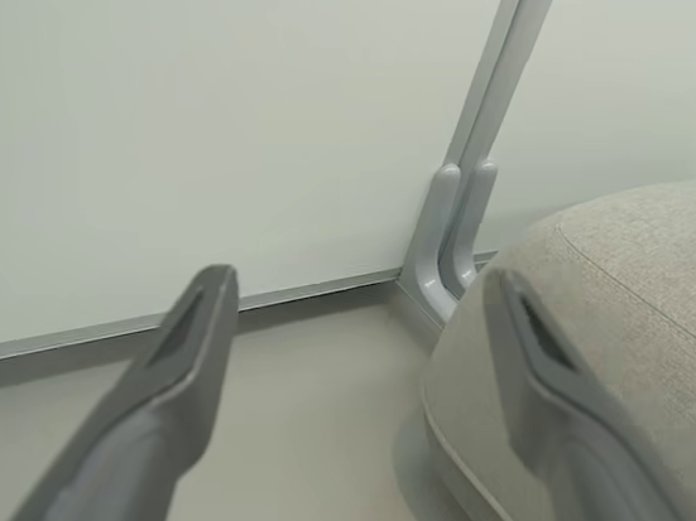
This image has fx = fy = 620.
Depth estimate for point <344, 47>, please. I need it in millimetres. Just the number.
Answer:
572
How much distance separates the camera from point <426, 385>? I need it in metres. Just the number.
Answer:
0.579
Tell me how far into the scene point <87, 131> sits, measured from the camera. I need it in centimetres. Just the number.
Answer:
48.6
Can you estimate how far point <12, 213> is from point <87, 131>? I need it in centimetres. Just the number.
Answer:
9.2
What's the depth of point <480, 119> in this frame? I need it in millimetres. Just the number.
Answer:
746
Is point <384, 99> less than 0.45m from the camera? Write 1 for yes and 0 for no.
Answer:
0
